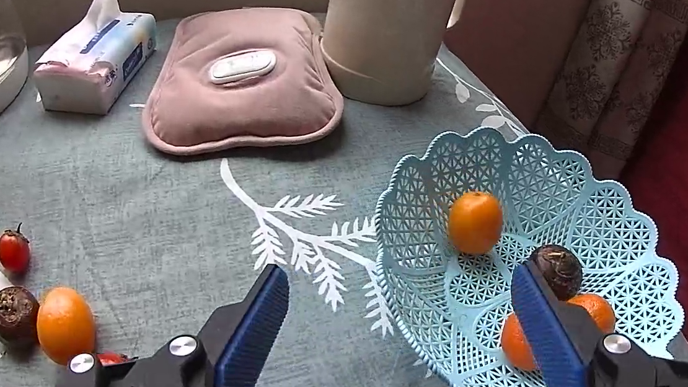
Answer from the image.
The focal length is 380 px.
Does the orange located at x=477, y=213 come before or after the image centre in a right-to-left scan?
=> Before
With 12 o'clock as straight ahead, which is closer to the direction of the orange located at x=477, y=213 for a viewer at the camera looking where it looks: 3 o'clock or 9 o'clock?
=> 3 o'clock
